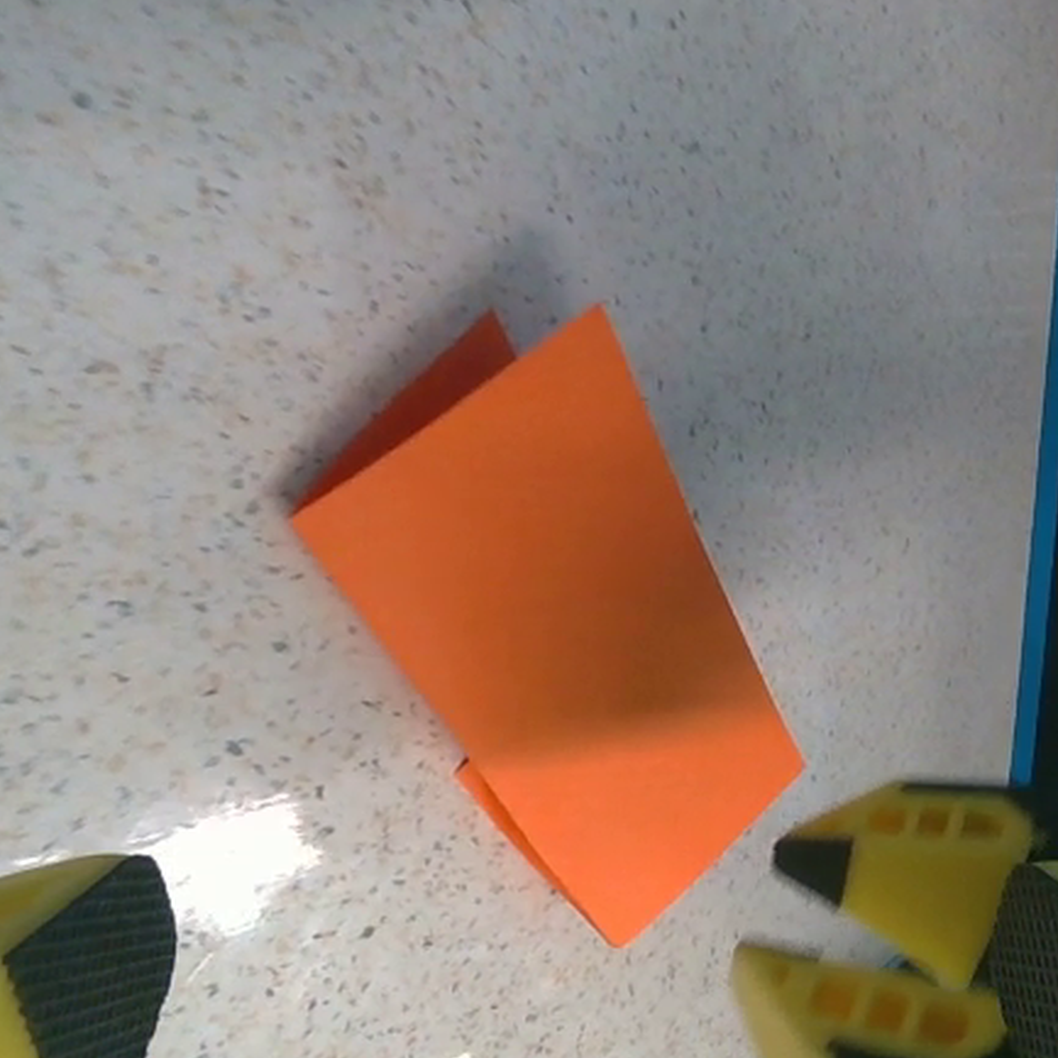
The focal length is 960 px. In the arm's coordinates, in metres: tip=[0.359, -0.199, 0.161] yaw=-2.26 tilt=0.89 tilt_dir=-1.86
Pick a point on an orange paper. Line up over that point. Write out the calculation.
Orange paper: at (504, 531)
Spot straight below the gripper: (30, 646)
Gap right in the picture ~ 0.109 m
Gap up in the picture ~ 0.015 m
Picture right, in the arm's axes = (cos(yaw), sin(yaw)) = (cos(-2.26), sin(-2.26)) = (-0.636, -0.772)
Picture up, in the arm's axes = (-sin(yaw), cos(yaw)) = (0.772, -0.636)
Move = gap right * picture right + gap up * picture up = 0.109 * (-0.636, -0.772) + 0.015 * (0.772, -0.636) = (-0.058, -0.094) m
Goal = tip + move = (0.359, -0.199) + (-0.058, -0.094) = (0.301, -0.293) m
Distance to move = sqrt((-0.058)**2 + (-0.094)**2) = 0.110 m
Lined up before moving (within 0.02 m)? 0.110 >= 0.02, so no
